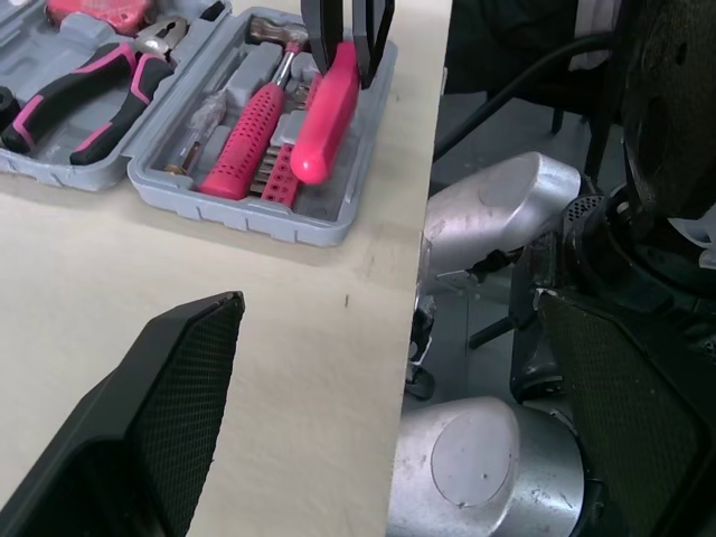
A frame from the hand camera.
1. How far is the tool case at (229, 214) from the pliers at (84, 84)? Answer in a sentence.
The direct distance between the tool case at (229, 214) and the pliers at (84, 84) works out to 5.3 inches.
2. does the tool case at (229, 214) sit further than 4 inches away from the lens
Yes
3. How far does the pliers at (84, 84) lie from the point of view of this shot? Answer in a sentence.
The range from the camera to the pliers at (84, 84) is 10.1 inches.
